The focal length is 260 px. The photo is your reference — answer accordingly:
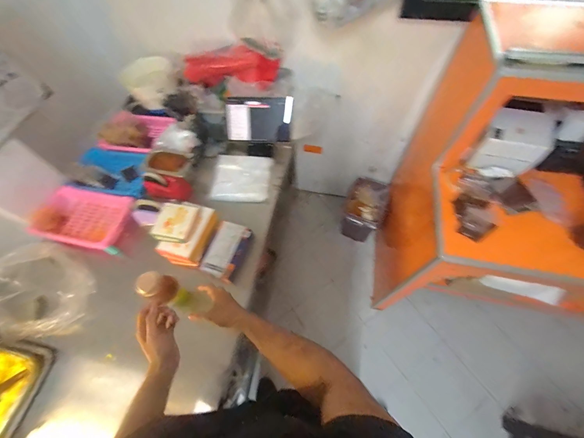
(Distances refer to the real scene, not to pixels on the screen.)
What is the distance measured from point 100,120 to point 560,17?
1.570 metres

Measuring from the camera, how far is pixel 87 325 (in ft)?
2.558

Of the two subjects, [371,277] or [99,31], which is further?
[371,277]

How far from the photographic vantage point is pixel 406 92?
1.119 metres

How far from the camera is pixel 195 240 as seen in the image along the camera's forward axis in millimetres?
805

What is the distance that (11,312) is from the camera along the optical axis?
2.554 feet

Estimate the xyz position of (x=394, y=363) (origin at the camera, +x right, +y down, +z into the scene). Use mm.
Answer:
(648, 911, 1616)

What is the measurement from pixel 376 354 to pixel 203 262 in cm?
144.2

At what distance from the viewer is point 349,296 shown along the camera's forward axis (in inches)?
61.30

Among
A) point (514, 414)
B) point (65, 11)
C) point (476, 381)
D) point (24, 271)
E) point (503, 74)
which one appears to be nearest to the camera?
point (503, 74)

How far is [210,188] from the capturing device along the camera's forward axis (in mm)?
964

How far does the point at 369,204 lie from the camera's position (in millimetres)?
1510

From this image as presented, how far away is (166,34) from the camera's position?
0.956m

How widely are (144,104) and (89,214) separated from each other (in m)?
0.517

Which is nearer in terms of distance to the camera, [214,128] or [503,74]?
[503,74]

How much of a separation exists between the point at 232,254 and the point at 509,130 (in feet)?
3.045

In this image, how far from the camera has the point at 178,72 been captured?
43.14 inches

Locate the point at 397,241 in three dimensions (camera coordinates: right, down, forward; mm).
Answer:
(677, 146, 1651)

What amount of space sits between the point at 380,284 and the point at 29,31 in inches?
73.96

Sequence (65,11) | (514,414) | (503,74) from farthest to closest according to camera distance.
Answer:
(514,414)
(65,11)
(503,74)

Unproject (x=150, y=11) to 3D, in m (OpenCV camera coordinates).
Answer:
(-0.468, -0.686, 0.849)

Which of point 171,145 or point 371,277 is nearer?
point 171,145

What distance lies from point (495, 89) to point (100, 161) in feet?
4.511
